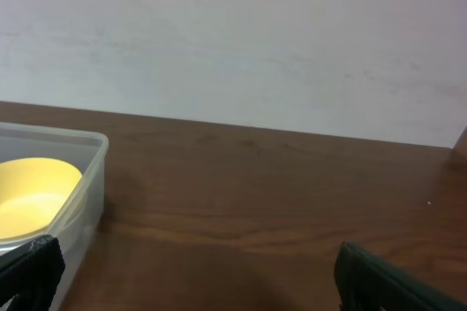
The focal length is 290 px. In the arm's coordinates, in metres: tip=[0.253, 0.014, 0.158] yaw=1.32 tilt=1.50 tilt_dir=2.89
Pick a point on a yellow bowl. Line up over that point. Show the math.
Yellow bowl: at (5, 202)
Spot straight below the gripper: below the picture
Gap right in the picture ≈ -0.205 m
Gap up in the picture ≈ 0.182 m
Picture right, in the arm's axes = (cos(yaw), sin(yaw)) = (cos(1.32), sin(1.32)) = (0.248, 0.969)
Picture up, in the arm's axes = (-sin(yaw), cos(yaw)) = (-0.969, 0.248)
Move = gap right × picture right + gap up × picture up = -0.205 × (0.248, 0.969) + 0.182 × (-0.969, 0.248) = (-0.227, -0.154) m
Target = tip + move = (0.253, 0.014) + (-0.227, -0.154) = (0.026, -0.140) m
Length of the move = √((-0.227)² + (-0.154)²) = 0.274 m
Lined up already (within 0.02 m)? 0.274 ≥ 0.02, so no
